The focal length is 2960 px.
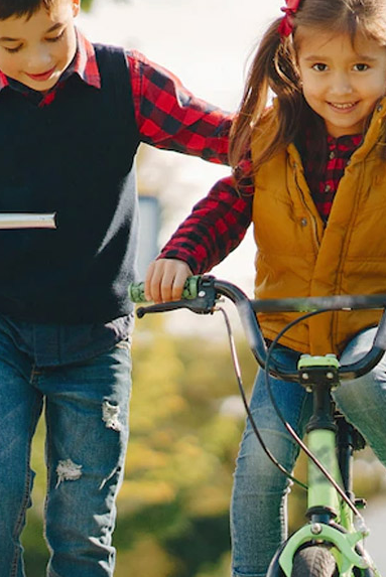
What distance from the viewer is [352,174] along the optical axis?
7.27m

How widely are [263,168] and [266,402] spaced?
598 mm

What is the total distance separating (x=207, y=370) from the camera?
53.2 meters

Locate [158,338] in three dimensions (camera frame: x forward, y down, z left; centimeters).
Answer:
(3798, 65, 44)

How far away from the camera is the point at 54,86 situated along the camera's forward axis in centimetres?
791

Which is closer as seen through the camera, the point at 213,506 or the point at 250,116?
the point at 250,116

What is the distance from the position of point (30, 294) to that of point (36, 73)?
2.07ft

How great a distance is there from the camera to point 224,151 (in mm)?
7959

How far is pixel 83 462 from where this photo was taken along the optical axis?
25.7 feet

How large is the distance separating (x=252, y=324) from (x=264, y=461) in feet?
1.70

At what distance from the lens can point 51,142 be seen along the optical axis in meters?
7.95

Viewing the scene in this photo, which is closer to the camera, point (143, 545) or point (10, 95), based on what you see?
point (10, 95)

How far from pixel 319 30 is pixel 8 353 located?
1.25 metres

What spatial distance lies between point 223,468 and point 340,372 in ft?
158

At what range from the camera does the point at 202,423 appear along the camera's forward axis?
174 ft

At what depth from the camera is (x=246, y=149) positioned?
7636 millimetres

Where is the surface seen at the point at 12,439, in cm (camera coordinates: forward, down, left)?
(764, 39, 47)

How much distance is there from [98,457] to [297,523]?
1630 inches

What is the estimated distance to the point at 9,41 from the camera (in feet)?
24.3

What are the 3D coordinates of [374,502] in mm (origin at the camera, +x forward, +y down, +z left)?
(57739, 4187, -3538)
